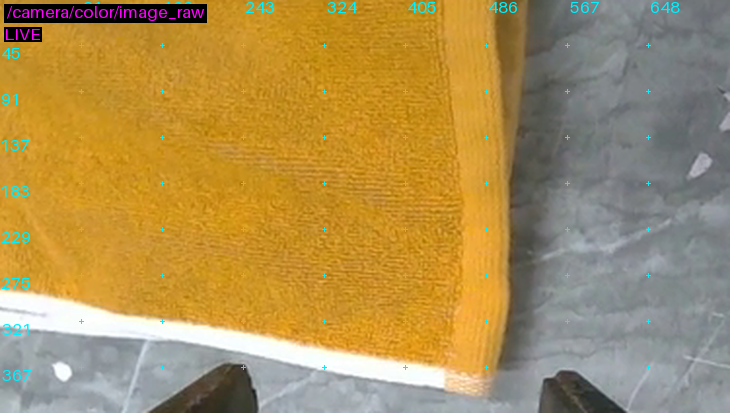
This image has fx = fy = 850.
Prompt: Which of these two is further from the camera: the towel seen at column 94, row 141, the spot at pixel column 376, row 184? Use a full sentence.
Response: Checking the towel seen at column 94, row 141 against the spot at pixel column 376, row 184, the farther from the camera turns out to be the towel seen at column 94, row 141.

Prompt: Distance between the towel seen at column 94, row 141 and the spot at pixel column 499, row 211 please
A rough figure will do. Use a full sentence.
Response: From the towel seen at column 94, row 141 to the spot at pixel column 499, row 211 it is 5 inches.

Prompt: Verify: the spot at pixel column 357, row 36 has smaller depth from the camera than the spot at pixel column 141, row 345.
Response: yes

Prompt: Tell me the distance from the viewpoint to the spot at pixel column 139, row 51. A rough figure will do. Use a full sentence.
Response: By my estimate, the spot at pixel column 139, row 51 is 10 inches from the camera.

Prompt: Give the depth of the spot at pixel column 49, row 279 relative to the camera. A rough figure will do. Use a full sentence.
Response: Measured from the camera, the spot at pixel column 49, row 279 is 11 inches away.

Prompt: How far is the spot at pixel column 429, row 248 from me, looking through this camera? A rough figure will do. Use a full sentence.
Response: The z-distance from the camera to the spot at pixel column 429, row 248 is 9 inches.

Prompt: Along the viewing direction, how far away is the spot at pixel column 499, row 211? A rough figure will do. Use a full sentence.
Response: The spot at pixel column 499, row 211 lies at roughly 9 inches from the camera.

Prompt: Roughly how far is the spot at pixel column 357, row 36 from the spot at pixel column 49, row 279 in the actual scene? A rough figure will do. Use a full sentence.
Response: Measured in 3D, the distance from the spot at pixel column 357, row 36 to the spot at pixel column 49, row 279 is 5 inches.

